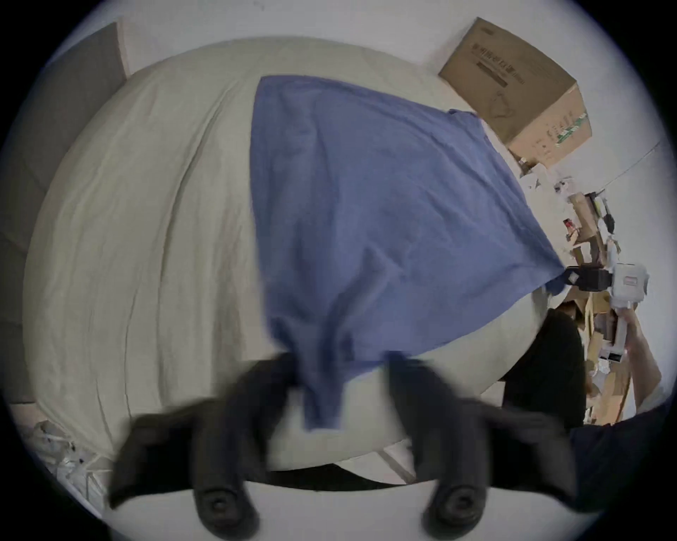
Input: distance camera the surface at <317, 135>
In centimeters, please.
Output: 22.1
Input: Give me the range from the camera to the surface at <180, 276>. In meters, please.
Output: 0.144
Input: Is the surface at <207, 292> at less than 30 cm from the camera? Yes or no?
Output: yes
